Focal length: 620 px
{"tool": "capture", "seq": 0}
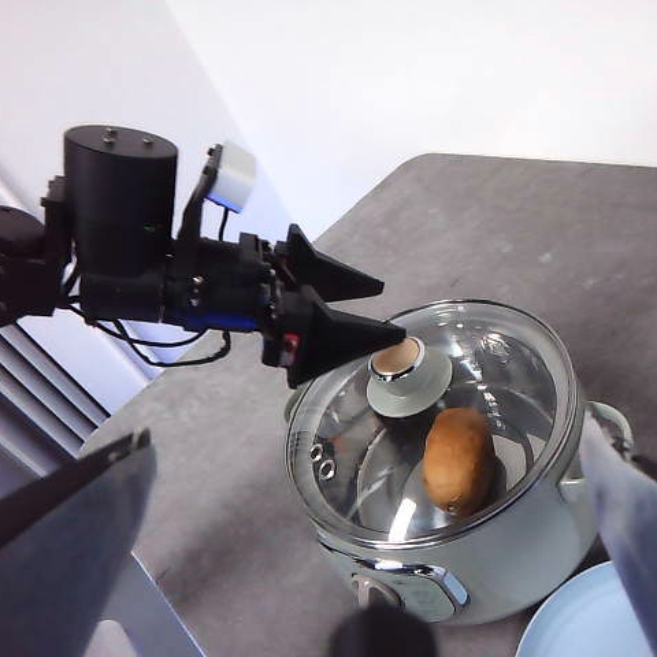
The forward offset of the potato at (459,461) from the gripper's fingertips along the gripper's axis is eleven inches.
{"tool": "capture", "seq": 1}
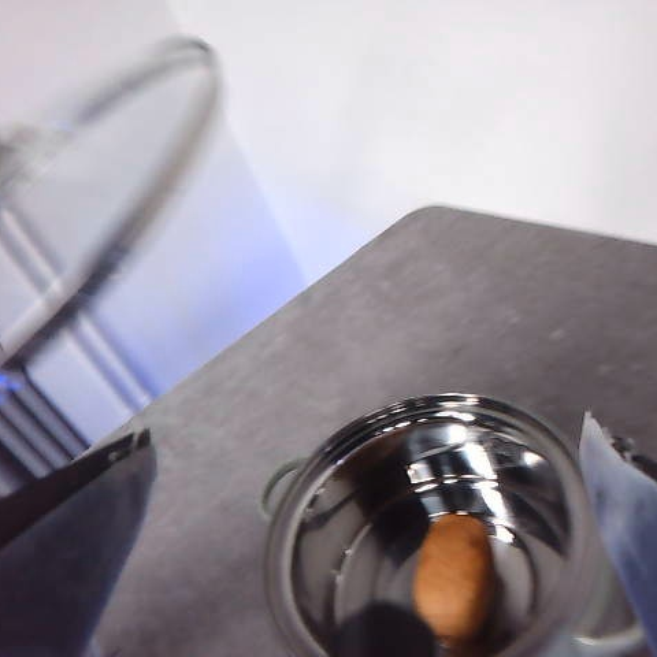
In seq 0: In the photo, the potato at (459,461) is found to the right of the gripper.
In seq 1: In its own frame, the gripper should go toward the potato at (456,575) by two inches right and nine inches down.
